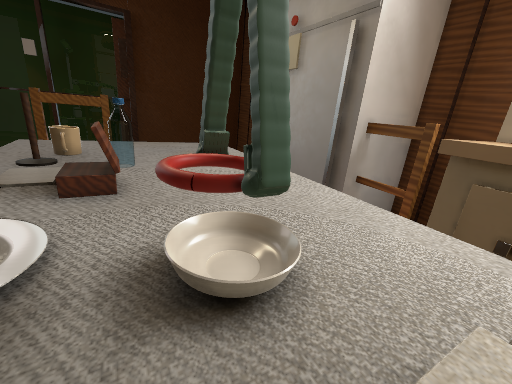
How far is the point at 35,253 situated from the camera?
30.3 cm

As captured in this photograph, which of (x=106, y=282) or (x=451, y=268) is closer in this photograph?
(x=106, y=282)

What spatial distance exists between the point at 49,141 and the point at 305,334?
1.408m

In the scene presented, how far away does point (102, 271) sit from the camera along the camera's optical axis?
1.020ft

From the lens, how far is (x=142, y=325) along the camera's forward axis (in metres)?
0.241

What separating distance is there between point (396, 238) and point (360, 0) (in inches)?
54.08

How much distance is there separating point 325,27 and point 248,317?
5.653 ft

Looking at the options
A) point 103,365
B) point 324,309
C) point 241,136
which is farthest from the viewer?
point 241,136

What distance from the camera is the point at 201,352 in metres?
0.220

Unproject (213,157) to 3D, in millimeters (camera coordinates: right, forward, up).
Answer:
(-51, 286, 41)

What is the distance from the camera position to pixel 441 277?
0.365 metres

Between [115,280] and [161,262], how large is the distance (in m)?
0.059

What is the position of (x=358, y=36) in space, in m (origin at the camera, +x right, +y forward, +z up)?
(0.551, 1.280, 0.836)

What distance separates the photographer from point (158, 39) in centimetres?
306.4

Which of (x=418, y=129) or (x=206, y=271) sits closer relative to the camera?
(x=206, y=271)

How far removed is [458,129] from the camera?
4.661 ft

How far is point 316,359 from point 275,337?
42mm

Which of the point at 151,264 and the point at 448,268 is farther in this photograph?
the point at 448,268

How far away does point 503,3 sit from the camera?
121.9 cm

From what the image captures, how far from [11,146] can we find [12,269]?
3.330 feet

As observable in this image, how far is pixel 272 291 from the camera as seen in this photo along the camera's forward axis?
30.4 centimetres

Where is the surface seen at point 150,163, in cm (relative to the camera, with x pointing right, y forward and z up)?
(-39.5, 89.1, 10.7)

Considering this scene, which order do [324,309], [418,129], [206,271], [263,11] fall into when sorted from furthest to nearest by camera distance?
[418,129]
[206,271]
[324,309]
[263,11]
